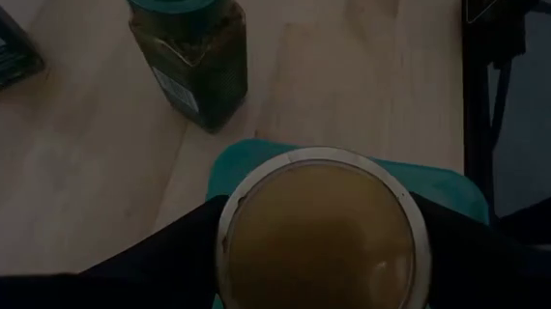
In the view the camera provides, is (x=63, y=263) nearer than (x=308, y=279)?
No

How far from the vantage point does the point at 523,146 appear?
1005 millimetres

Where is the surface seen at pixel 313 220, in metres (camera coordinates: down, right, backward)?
(0.017, 0.010, -0.082)

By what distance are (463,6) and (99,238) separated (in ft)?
1.106

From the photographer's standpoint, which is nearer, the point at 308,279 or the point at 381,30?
the point at 308,279

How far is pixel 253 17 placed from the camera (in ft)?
0.832

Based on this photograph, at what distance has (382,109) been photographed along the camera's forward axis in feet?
0.767

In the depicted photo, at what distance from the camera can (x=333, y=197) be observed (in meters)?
0.082

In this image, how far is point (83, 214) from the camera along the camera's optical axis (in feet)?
0.649

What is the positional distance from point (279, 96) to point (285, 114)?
1.6cm

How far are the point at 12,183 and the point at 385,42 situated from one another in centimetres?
28.5

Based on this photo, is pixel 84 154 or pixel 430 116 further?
pixel 430 116

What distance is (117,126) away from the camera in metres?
0.217

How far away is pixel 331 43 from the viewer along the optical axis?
9.85 inches

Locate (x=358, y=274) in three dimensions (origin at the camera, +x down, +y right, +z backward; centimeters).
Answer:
(3.0, 2.1, -7.8)

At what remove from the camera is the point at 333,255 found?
0.079 meters

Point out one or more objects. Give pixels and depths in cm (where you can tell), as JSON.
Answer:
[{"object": "tan-lidded jar", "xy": [321, 236], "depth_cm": 8.1}, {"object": "teal tray", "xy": [451, 189]}]

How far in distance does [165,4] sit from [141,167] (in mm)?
120
